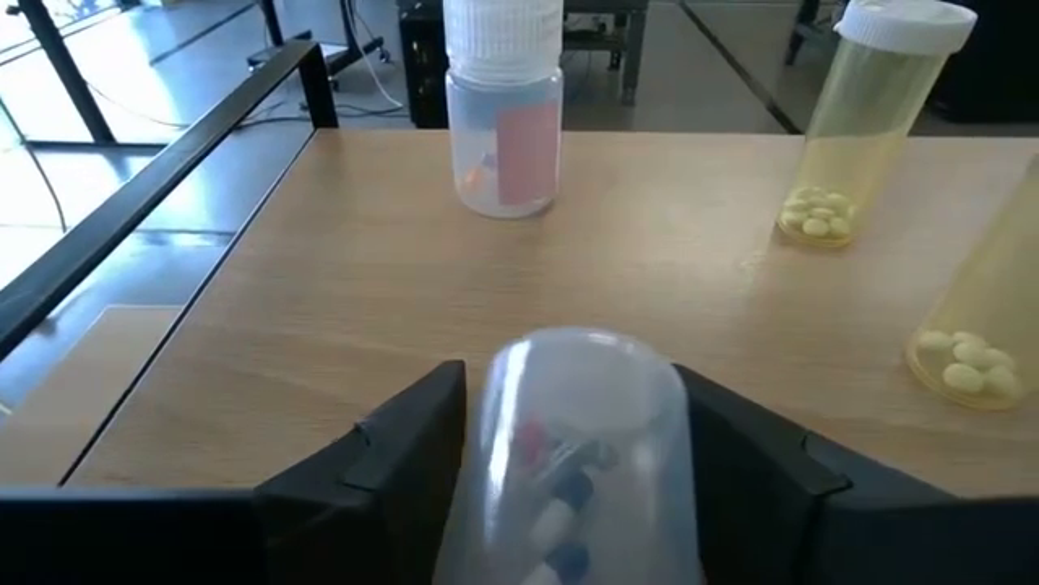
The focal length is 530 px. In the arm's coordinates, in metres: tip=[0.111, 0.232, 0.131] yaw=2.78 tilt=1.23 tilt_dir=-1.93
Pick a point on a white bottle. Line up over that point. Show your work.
White bottle: pixel (504, 31)
Spot straight below the gripper: (571, 388)
Offset right in the picture ≈ -0.016 m
Offset up in the picture ≈ 0.072 m
Picture right, in the arm's axes = (cos(yaw), sin(yaw)) = (cos(2.78), sin(2.78)) = (-0.935, 0.354)
Picture up, in the arm's axes = (-sin(yaw), cos(yaw)) = (-0.354, -0.935)
Move = offset right × picture right + offset up × picture up = -0.016 × (-0.935, 0.354) + 0.072 × (-0.354, -0.935) = (-0.011, -0.073) m
Goal = tip + move = (0.111, 0.232) + (-0.011, -0.073) = (0.100, 0.159) m
Length of the move = √((-0.011)² + (-0.073)²) = 0.074 m
Already lined up (within 0.02 m)? 0.074 ≥ 0.02, so no
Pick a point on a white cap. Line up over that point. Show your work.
White cap: pixel (914, 26)
Spot straight below the gripper: (571, 388)
Offset right in the picture ≈ 0.076 m
Offset up in the picture ≈ 0.056 m
Picture right, in the arm's axes = (cos(yaw), sin(yaw)) = (cos(2.78), sin(2.78)) = (-0.935, 0.354)
Picture up, in the arm's axes = (-sin(yaw), cos(yaw)) = (-0.354, -0.935)
Move = offset right × picture right + offset up × picture up = 0.076 × (-0.935, 0.354) + 0.056 × (-0.354, -0.935) = (-0.091, -0.025) m
Goal = tip + move = (0.111, 0.232) + (-0.091, -0.025) = (0.020, 0.207) m
Length of the move = √((-0.091)² + (-0.025)²) = 0.094 m
Already lined up (within 0.02 m)? 0.094 ≥ 0.02, so no
